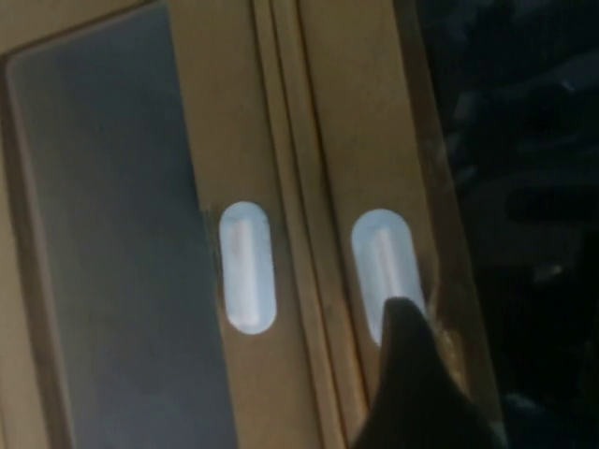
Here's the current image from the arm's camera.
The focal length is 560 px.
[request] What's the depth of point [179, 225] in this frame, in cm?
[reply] Point [179, 225] sits about 17.8cm away.
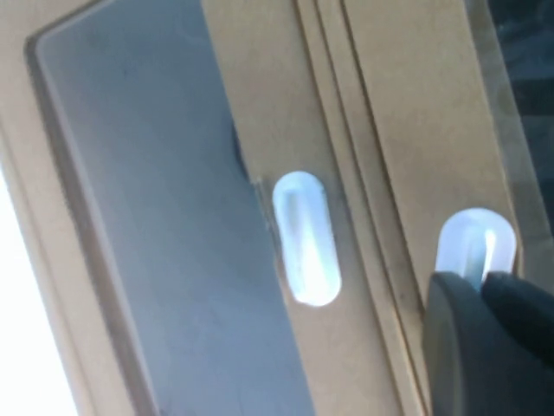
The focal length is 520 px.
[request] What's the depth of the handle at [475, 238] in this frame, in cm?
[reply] The handle at [475, 238] sits about 12.8cm away.
